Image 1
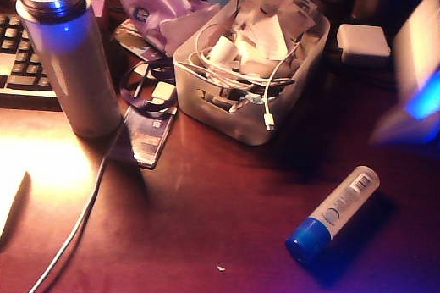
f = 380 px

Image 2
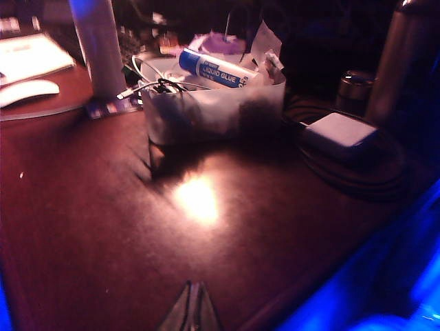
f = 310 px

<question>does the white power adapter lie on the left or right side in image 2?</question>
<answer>right</answer>
